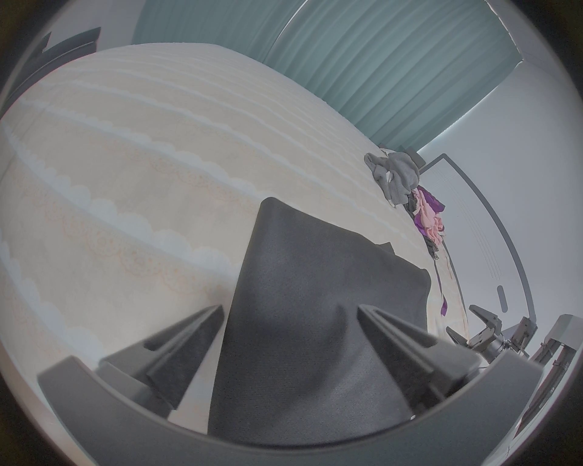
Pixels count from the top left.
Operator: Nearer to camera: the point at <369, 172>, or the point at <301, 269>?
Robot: The point at <301, 269>
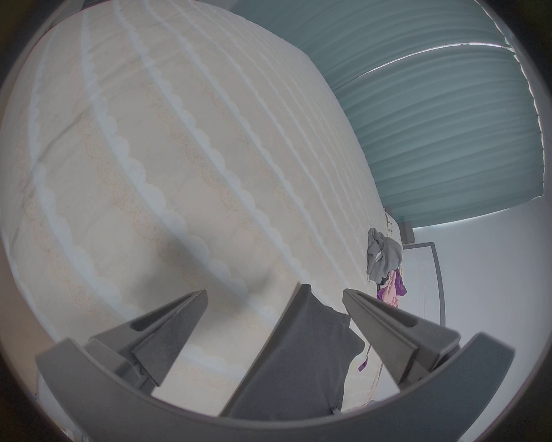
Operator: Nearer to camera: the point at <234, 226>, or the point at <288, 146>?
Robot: The point at <234, 226>
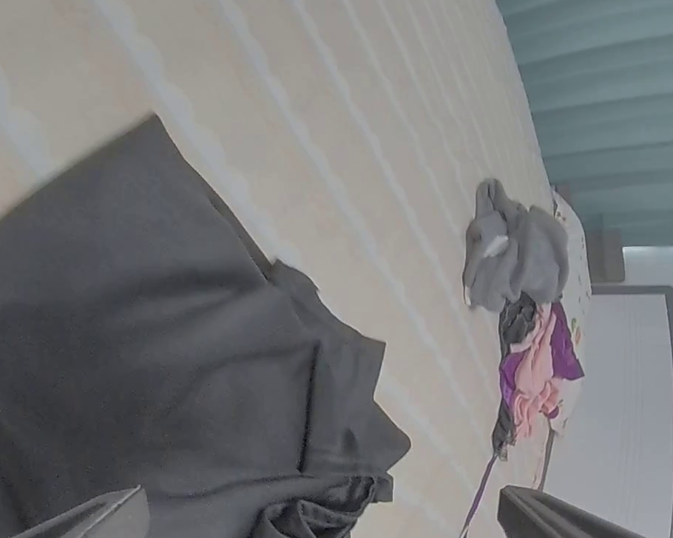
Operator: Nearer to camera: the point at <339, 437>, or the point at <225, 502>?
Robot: The point at <225, 502>
